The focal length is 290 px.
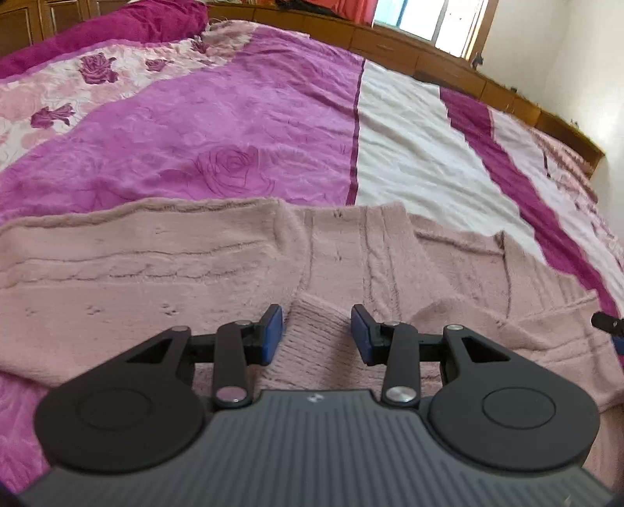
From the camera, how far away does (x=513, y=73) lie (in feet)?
6.49

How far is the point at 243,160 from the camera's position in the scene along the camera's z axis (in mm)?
287

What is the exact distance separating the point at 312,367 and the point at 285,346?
1.9 cm

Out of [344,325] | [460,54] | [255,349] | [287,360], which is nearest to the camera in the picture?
[255,349]

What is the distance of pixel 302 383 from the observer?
0.14 metres

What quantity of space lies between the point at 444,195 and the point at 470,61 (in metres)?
2.53

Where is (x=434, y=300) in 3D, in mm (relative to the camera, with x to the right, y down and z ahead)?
(90, 46, 204)

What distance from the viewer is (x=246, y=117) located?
1.312 ft

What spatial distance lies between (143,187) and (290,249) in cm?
13.9

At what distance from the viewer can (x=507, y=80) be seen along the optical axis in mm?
2040

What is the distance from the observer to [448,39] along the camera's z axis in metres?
2.05

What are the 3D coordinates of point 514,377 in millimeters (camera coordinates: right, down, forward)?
(52, 36, 56)

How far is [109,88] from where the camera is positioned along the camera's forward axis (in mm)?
407

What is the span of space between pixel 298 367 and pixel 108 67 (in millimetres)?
718

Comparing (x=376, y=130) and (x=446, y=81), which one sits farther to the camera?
(x=446, y=81)

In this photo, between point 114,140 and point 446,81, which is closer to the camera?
point 114,140

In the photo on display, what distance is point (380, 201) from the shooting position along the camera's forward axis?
0.30 metres

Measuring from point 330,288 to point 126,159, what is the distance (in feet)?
0.79

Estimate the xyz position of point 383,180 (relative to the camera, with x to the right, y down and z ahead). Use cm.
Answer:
(8.3, -7.2, 34.5)

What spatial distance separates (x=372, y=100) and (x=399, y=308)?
23.05 inches

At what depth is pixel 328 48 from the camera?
0.88 meters

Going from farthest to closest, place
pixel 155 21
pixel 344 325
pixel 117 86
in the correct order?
pixel 155 21 → pixel 117 86 → pixel 344 325

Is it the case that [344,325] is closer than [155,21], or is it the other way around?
[344,325]
